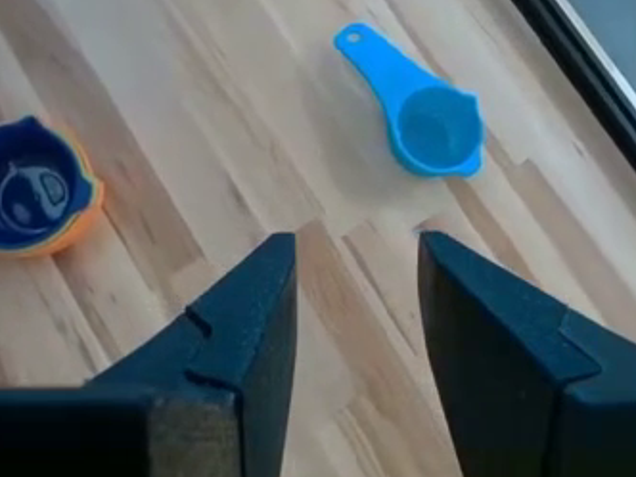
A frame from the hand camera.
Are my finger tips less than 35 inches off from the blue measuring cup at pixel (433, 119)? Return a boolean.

true

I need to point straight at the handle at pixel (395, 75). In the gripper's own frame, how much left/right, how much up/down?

right by 2.1 inches, down by 2.0 inches

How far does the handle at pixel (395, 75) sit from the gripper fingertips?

13.9 inches

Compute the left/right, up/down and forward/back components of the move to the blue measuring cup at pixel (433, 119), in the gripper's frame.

right by 3.2 inches, down by 3.3 inches, forward by 13.5 inches

